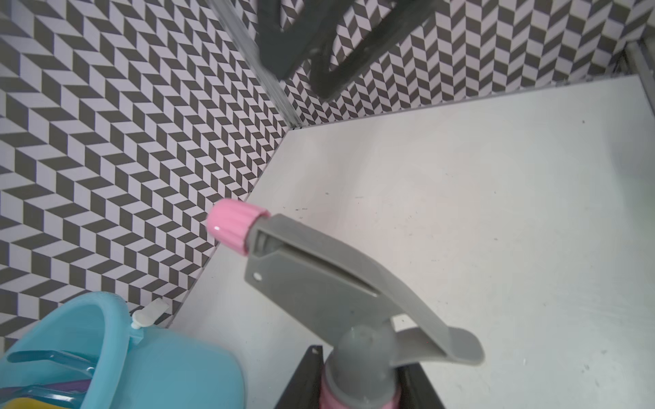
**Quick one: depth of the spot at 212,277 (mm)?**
449 millimeters

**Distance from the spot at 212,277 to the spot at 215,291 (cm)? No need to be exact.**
3 centimeters

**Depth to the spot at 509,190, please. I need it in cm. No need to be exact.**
30 centimeters

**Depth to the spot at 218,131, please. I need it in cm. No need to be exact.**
53 centimeters

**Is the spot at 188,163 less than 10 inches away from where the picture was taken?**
no

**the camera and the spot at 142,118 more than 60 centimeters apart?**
no

